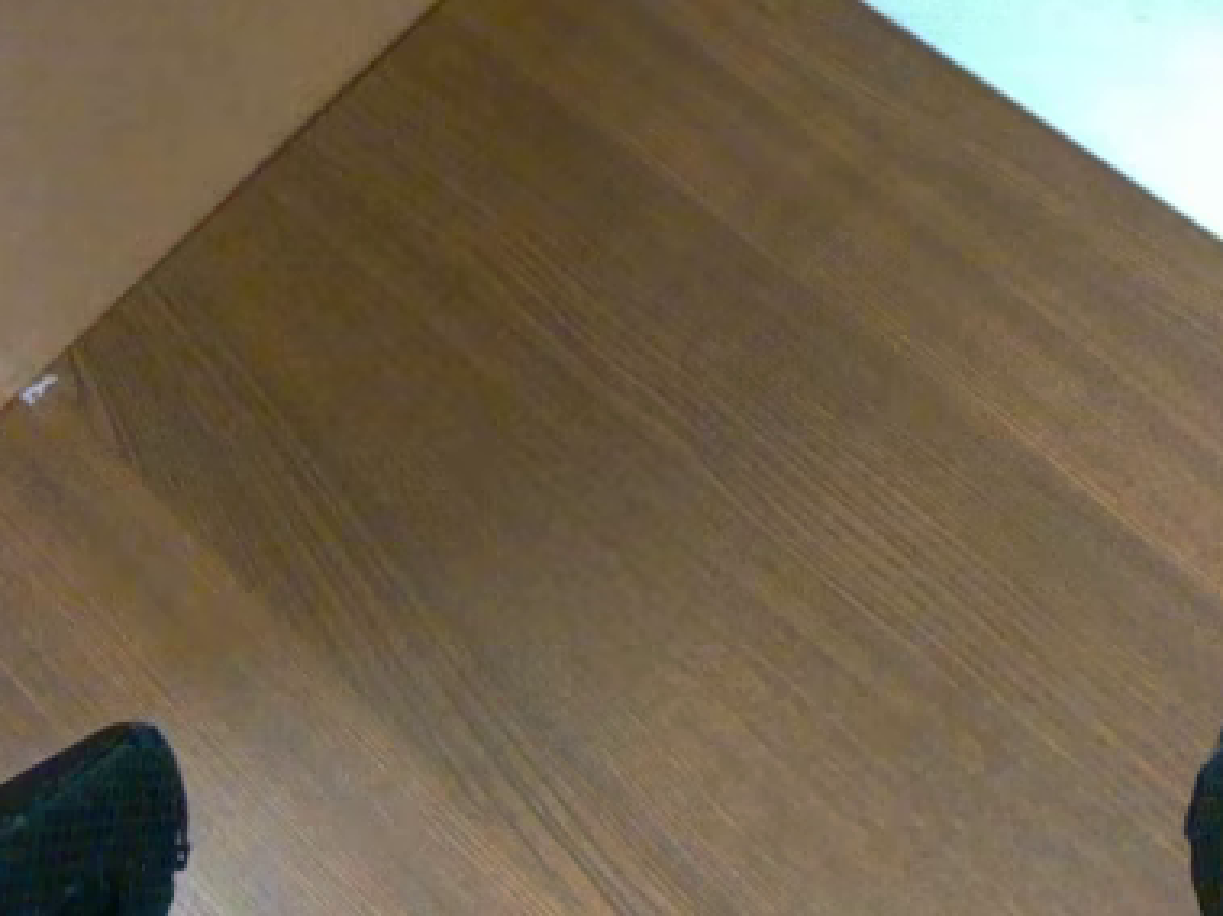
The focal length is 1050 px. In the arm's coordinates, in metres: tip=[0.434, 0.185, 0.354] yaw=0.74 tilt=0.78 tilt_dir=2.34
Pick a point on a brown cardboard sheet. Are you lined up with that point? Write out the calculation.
Brown cardboard sheet: pixel (17, 17)
Spot straight below the gripper: (724, 761)
Offset right in the picture ≈ -0.268 m
Offset up in the picture ≈ 0.261 m
Picture right, in the arm's axes = (cos(yaw), sin(yaw)) = (cos(0.74), sin(0.74)) = (0.738, 0.674)
Picture up, in the arm's axes = (-sin(yaw), cos(yaw)) = (-0.674, 0.738)
Move = offset right × picture right + offset up × picture up = -0.268 × (0.738, 0.674) + 0.261 × (-0.674, 0.738) = (-0.374, 0.012) m
Goal = tip + move = (0.434, 0.185) + (-0.374, 0.012) = (0.060, 0.197) m
Distance to move = √((-0.374)² + 0.012²) = 0.374 m
Lined up (within 0.02 m)? 0.374 ≥ 0.02, so no
